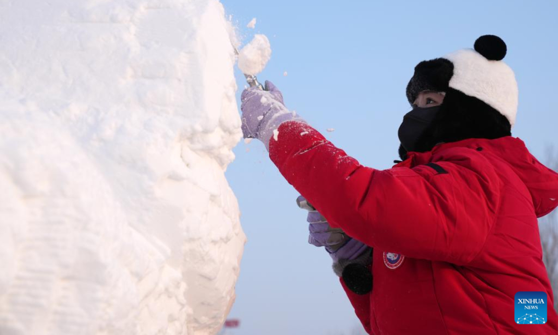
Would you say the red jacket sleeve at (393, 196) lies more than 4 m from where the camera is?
nope
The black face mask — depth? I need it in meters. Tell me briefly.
I'd estimate 2.16 m.
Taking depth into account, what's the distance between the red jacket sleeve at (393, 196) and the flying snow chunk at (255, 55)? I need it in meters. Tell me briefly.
0.50 m
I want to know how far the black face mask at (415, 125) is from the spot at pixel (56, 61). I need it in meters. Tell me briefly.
Estimated: 0.92 m.
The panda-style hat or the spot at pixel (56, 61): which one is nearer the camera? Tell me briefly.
Closer: the spot at pixel (56, 61)
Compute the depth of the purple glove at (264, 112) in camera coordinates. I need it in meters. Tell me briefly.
Estimated at 2.02 m.
